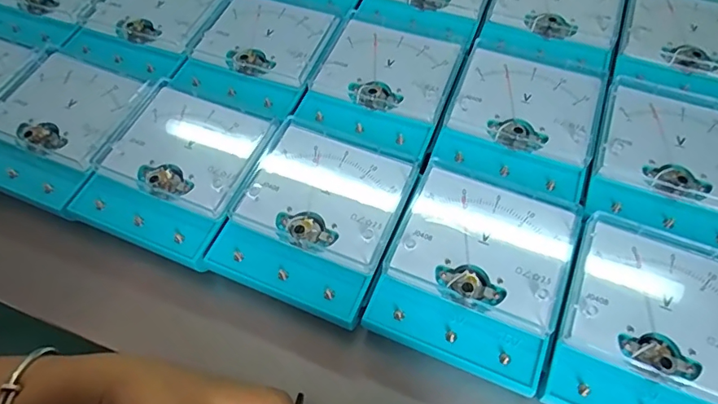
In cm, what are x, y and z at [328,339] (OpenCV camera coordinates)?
(-1.9, 8.5, 30.6)

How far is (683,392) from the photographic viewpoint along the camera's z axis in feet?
0.82

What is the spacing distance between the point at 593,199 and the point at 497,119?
81 mm

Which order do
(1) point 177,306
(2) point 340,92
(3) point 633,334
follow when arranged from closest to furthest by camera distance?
1. (3) point 633,334
2. (1) point 177,306
3. (2) point 340,92

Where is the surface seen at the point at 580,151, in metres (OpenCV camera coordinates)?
(0.146, -0.033, 0.324)

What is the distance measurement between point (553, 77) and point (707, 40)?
0.13 meters

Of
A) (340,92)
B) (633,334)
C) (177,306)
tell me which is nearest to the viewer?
(633,334)

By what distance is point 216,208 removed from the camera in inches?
12.09

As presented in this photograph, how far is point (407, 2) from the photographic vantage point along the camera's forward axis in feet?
1.33

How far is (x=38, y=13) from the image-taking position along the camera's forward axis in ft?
1.35

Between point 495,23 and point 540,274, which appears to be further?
point 495,23

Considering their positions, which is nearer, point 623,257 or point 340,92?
point 623,257

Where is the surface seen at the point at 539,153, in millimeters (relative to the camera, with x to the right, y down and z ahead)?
(120, -32, 327)

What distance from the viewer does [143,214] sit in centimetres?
31.5

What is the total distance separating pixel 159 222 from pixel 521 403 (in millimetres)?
243

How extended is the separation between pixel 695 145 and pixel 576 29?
0.12 meters

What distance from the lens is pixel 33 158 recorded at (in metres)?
0.34

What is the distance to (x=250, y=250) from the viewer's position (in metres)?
0.30

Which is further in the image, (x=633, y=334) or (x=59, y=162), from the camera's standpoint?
(x=59, y=162)

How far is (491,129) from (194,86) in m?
0.22

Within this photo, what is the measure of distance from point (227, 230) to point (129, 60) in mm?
180

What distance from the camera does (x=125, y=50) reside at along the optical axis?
39.1 centimetres

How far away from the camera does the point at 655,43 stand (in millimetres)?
366
